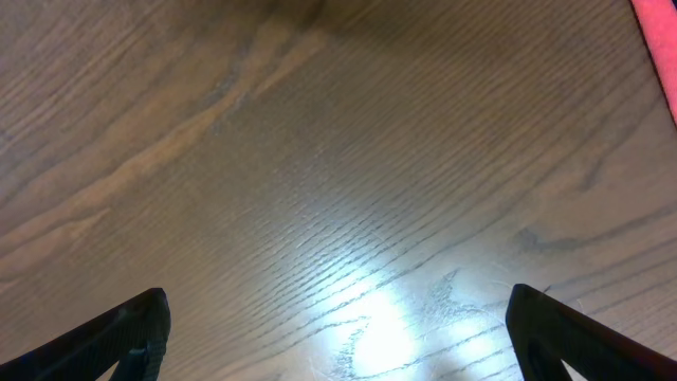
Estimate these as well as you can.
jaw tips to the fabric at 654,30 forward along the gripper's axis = 15.7 cm
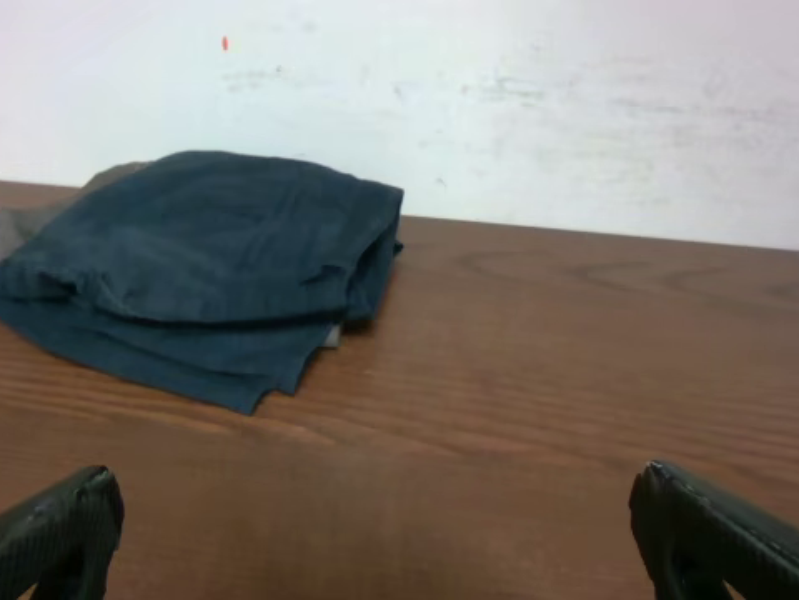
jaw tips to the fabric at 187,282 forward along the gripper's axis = 27.9 cm
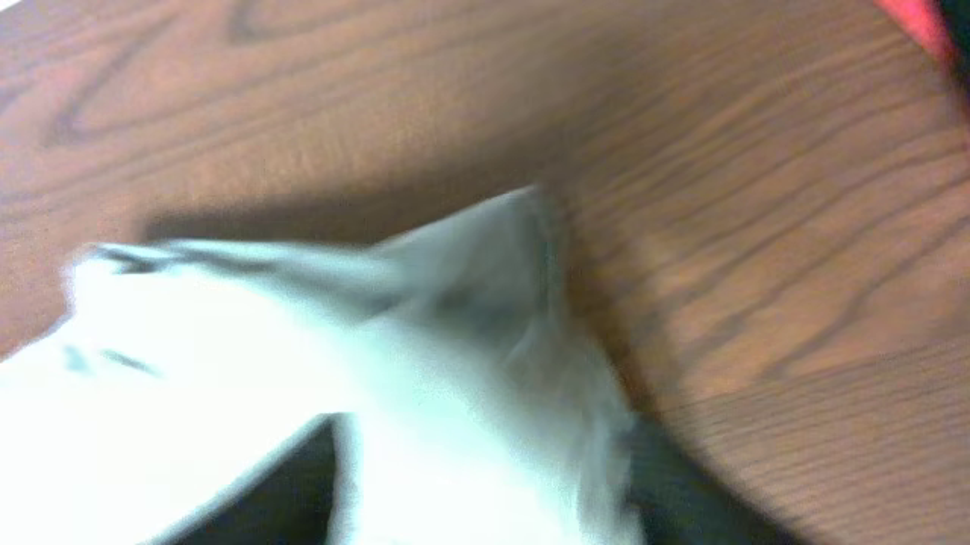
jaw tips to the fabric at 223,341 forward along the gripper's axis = 14.1 cm
